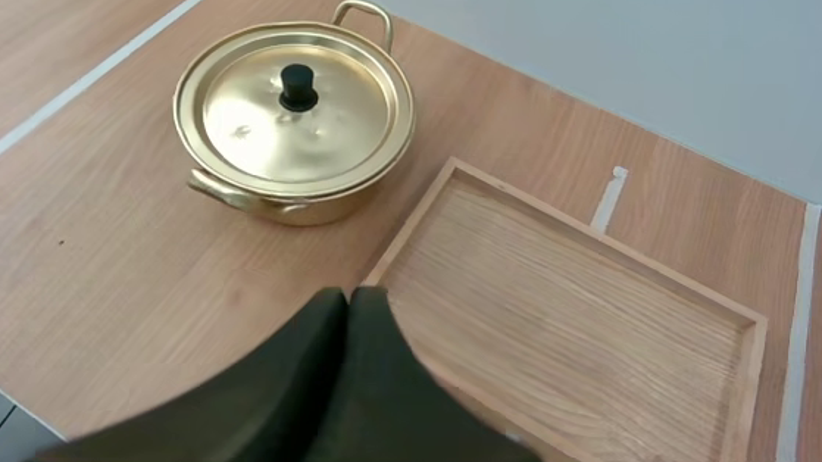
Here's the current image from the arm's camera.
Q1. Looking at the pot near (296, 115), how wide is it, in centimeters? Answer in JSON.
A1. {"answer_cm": 16.3}

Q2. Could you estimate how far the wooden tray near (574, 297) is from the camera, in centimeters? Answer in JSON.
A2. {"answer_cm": 41.6}

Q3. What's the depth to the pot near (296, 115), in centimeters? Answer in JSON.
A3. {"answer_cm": 40.2}

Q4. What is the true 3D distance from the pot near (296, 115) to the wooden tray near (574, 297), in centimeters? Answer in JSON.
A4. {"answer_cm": 24.0}

